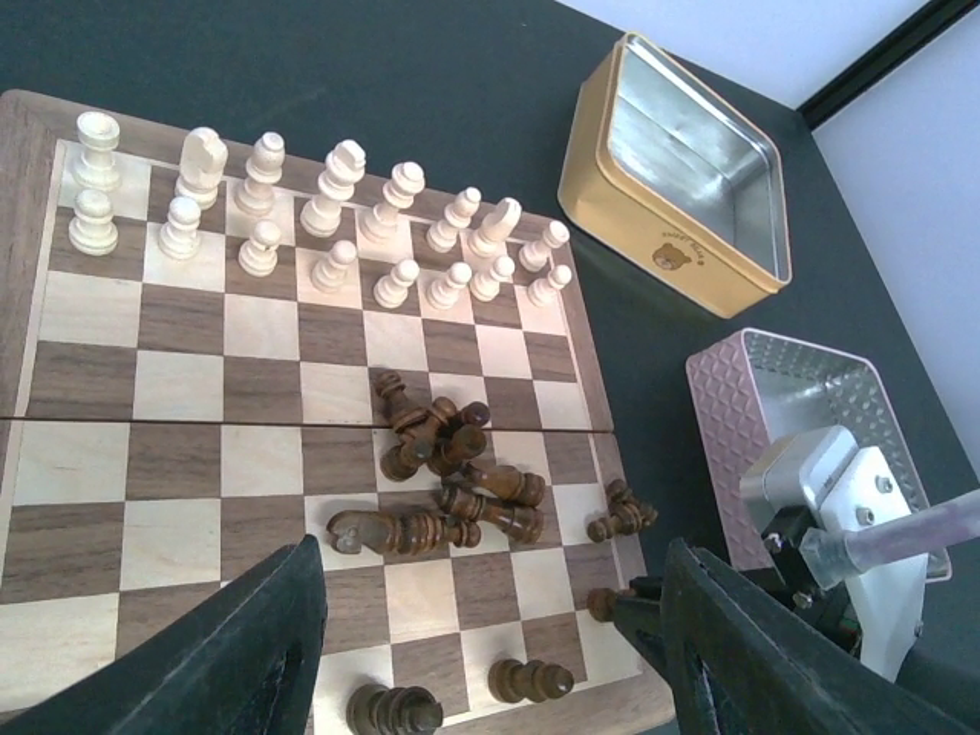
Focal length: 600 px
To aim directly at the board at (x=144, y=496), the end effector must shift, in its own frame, down.
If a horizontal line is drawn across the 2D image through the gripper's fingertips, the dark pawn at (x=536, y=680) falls below it.
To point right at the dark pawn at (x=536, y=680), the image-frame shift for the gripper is down.
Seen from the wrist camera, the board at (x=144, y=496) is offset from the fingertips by 12.4 centimetres to the left.
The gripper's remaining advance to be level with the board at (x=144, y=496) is 9.5 centimetres.
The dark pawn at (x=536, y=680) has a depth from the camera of 22.3 centimetres.
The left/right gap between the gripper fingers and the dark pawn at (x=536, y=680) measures 1.5 centimetres to the right.
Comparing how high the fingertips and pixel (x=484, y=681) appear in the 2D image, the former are higher.
